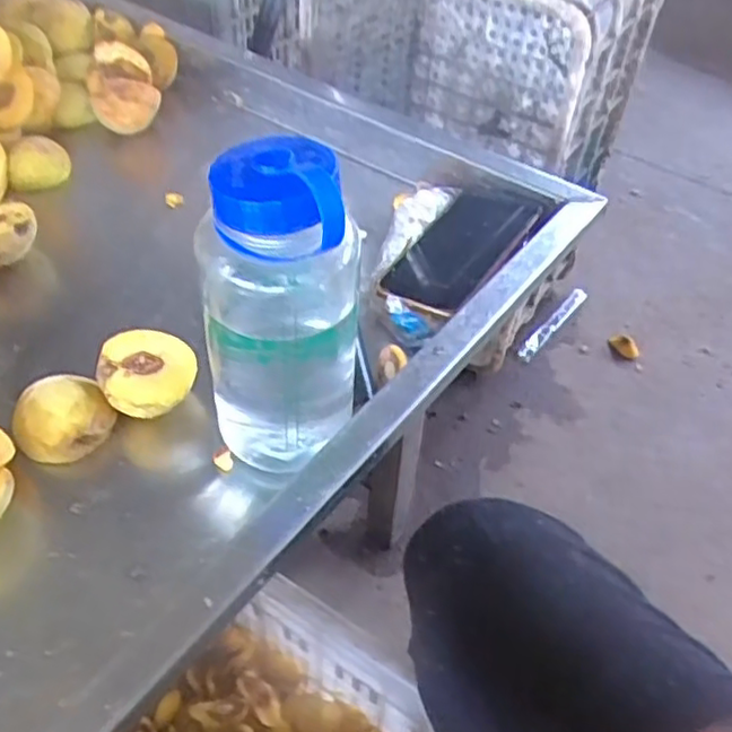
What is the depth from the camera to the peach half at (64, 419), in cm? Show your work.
Edges: (11, 419), (116, 419)
True span parallel to the image plane ≈ 7.1 cm
Span in pixels = 116 - 11 = 105 px
Focal length ≈ 750 px
Distance from the camera = focal length × true span / span in pixels = 750 × 7.1 / 105 = 50.7 cm
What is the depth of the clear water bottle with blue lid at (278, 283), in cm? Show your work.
Edges: (265, 137), (303, 465)
True span parallel to the image plane ≈ 19.4 cm
Span in pixels = √((303 - 265)² + (465 - 137)²) = 330 px
Distance from the camera = focal length × true span / span in pixels = 750 × 19.4 / 330 = 44.1 cm
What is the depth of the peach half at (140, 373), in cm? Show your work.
Edges: (95, 372), (197, 372)
True span parallel to the image plane ≈ 7.1 cm
Span in pixels = 197 - 95 = 102 px
Distance from the camera = focal length × true span / span in pixels = 750 × 7.1 / 102 = 52.2 cm
